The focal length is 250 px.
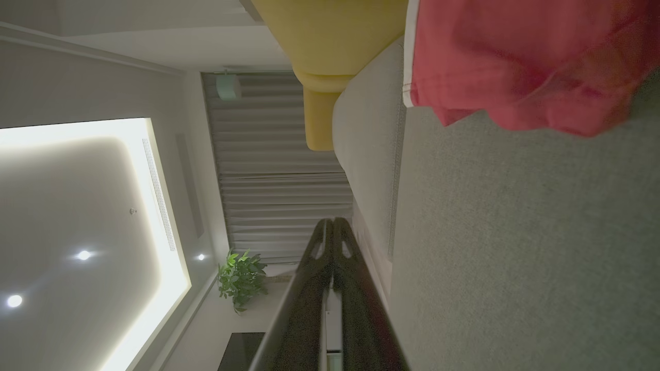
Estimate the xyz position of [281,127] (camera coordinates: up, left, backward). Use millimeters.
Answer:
(1136, 695, -3631)

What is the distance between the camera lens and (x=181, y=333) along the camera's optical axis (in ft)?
9.935

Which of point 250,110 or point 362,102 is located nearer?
point 362,102

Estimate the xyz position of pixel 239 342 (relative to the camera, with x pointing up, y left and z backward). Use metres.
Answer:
(-1.531, 1.019, -2.827)

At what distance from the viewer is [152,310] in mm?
3007

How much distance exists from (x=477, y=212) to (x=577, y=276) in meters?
0.078

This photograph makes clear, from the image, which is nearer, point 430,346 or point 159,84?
point 430,346

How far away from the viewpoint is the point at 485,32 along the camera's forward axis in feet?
0.359

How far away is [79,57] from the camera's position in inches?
74.66

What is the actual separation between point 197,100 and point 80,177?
1.878 metres

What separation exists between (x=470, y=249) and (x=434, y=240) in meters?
0.059

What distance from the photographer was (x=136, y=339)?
2.634 meters

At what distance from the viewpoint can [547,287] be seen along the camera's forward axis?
0.134 meters

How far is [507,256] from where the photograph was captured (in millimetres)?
162

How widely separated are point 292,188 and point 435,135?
3.761 metres

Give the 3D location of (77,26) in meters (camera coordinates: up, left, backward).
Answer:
(1.165, 1.629, -1.523)

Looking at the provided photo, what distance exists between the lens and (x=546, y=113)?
115 millimetres

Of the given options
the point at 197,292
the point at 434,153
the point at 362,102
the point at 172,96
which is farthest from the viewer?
the point at 197,292

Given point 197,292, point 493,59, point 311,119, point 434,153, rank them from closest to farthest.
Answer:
1. point 493,59
2. point 434,153
3. point 311,119
4. point 197,292

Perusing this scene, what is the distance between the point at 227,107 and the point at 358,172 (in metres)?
3.331

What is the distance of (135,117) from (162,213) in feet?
3.841

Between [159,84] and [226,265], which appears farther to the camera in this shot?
[226,265]

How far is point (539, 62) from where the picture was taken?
93 mm
